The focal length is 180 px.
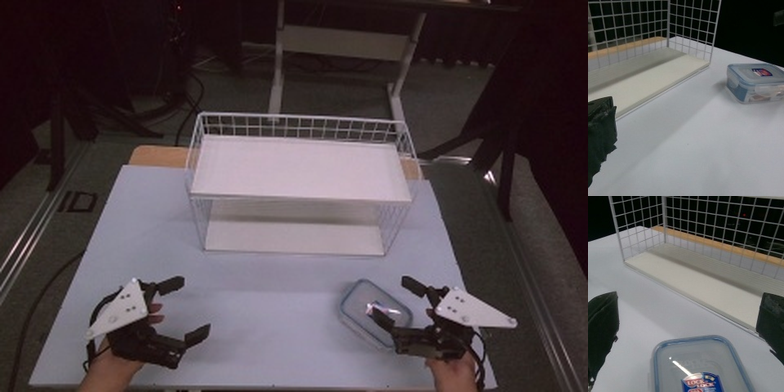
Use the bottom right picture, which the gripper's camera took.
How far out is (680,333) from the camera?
281mm

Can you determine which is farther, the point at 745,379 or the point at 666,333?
the point at 666,333

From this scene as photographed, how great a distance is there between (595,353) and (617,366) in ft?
0.63

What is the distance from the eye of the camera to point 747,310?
307 millimetres

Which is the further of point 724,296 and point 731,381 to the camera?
point 724,296

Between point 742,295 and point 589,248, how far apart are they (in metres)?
0.48

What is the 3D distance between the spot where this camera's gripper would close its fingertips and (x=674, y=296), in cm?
24.5

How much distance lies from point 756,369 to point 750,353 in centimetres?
2.4

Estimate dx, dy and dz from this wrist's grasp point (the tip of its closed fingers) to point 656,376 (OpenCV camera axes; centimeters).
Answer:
(-2.9, 7.7, 6.4)

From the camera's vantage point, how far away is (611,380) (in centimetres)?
21.8

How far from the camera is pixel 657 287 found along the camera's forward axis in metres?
0.38

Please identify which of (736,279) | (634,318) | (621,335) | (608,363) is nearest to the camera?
(608,363)

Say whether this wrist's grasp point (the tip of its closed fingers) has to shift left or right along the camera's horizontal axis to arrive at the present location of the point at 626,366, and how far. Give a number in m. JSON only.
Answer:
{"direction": "left", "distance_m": 0.079}

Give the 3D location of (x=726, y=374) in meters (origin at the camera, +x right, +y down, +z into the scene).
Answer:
(0.039, 0.079, 0.178)

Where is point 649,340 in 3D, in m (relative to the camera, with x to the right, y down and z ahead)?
(-0.056, 0.072, 0.268)

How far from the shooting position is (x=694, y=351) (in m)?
0.20

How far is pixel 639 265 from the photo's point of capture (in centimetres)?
42.8

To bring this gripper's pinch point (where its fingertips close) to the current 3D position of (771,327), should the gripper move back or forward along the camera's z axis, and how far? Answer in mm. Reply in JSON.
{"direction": "back", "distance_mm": 27}

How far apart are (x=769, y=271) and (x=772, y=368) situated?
240mm

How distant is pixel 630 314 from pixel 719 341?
0.566 ft

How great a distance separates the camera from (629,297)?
34.9cm

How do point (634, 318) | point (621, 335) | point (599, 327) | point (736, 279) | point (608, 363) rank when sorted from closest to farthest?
point (599, 327) < point (608, 363) < point (621, 335) < point (634, 318) < point (736, 279)

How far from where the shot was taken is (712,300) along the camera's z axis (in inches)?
12.87

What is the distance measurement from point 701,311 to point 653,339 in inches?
4.01

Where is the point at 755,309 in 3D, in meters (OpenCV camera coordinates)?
(0.115, 0.027, 0.308)

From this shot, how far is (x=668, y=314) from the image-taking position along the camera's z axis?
314 millimetres

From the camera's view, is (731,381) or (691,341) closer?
(731,381)
